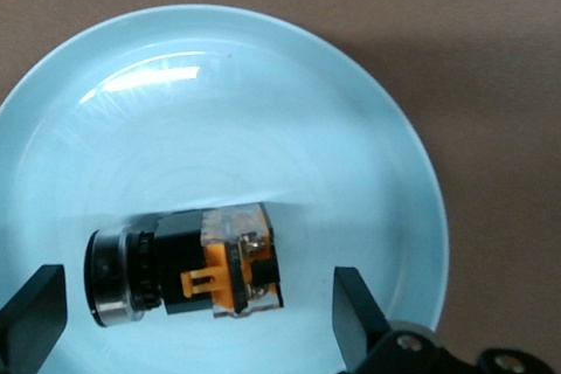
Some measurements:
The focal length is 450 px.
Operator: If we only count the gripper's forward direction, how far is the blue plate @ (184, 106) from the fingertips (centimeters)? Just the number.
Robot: 1.9
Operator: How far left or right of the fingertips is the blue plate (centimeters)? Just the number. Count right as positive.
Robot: -0.7
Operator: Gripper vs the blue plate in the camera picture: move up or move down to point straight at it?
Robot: up
